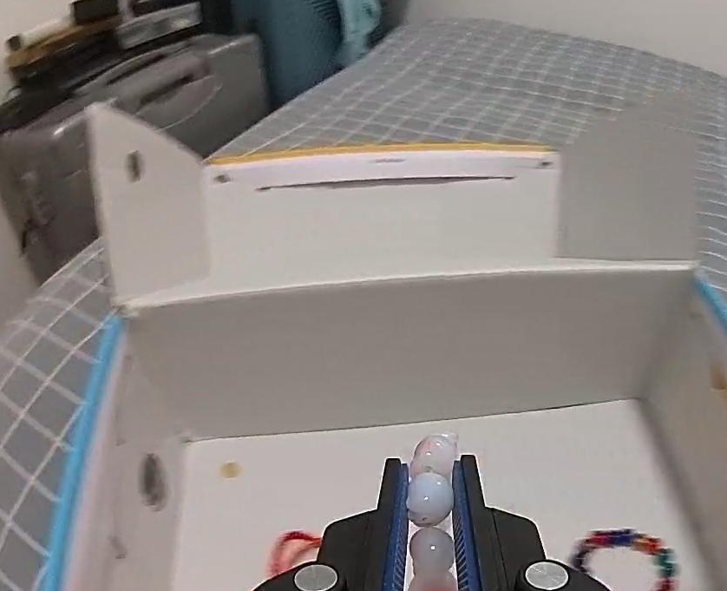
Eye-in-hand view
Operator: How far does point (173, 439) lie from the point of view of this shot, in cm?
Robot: About 32 centimetres.
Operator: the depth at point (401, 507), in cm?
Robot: Around 10 centimetres.
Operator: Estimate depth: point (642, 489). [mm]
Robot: 289 millimetres or so.
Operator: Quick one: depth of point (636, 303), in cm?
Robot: It's roughly 29 centimetres from the lens.
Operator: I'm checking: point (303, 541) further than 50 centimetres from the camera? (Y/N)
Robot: N
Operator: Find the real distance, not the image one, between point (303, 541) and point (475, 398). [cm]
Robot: They're about 14 centimetres apart.
